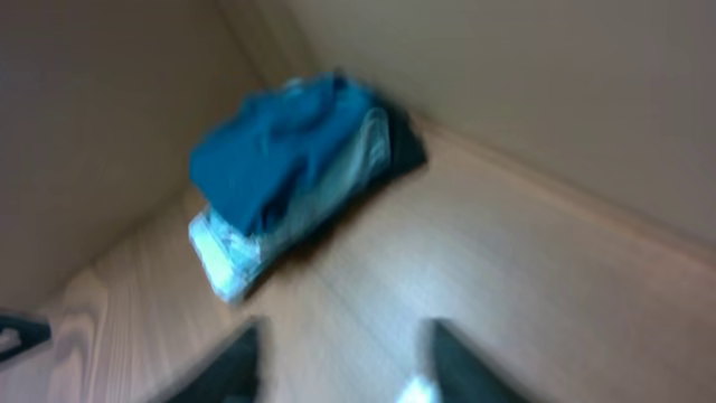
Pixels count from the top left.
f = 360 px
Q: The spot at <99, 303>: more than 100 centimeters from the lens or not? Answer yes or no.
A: No
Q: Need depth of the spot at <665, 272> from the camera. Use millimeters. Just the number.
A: 277
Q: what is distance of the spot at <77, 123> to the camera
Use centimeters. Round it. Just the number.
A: 59
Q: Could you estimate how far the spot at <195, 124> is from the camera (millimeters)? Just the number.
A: 692
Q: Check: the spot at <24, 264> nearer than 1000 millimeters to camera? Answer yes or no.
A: Yes
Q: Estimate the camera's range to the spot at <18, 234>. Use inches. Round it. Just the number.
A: 24
